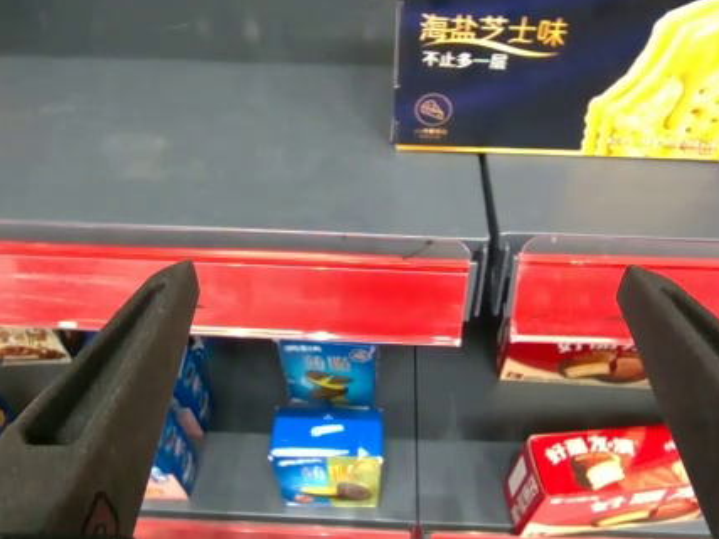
Is the blue box located at (325,440)'s width under 0.13 meters? Return JSON.
Answer: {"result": true}
How far off is the blue box located at (325,440) from the wafer box located at (608,76)? Measure in m. Return JSON.
Answer: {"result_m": 0.352}
Which has the larger distance to the camera, the wafer box located at (608,76) or the blue box located at (325,440)? Return JSON.
Answer: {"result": "blue box"}
